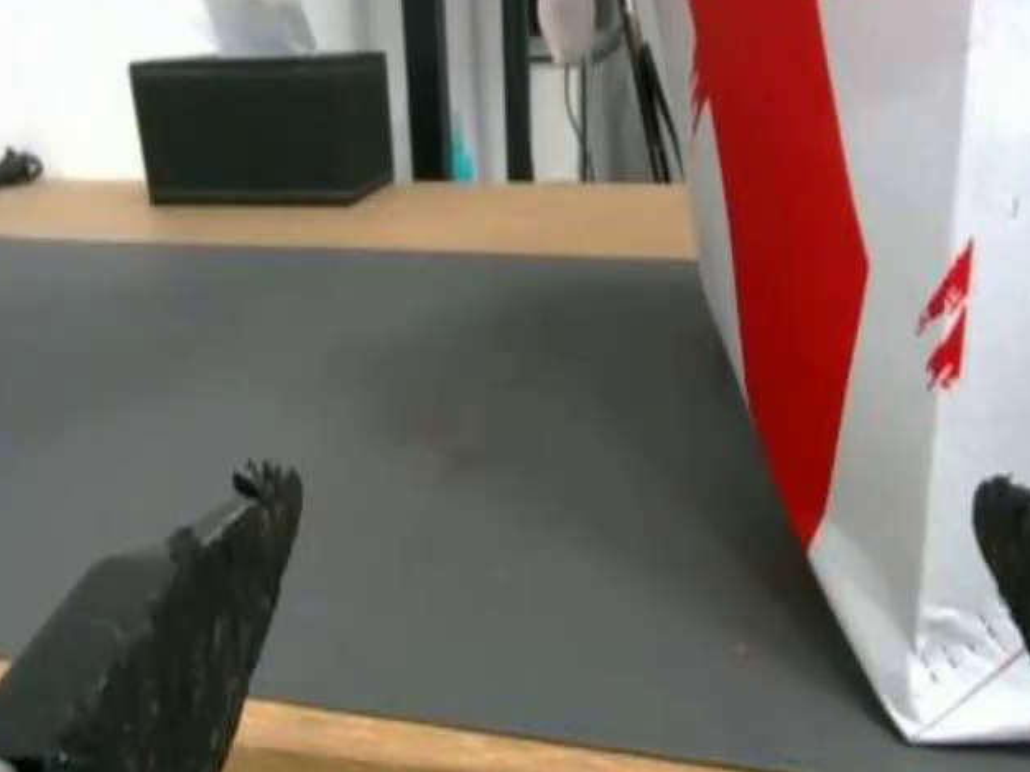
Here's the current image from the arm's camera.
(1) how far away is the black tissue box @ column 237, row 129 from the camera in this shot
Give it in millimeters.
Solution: ~714 millimeters
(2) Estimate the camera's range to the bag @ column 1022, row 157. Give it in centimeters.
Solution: ~16.5 centimeters
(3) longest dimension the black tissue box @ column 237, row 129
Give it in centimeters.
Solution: ~22.5 centimeters
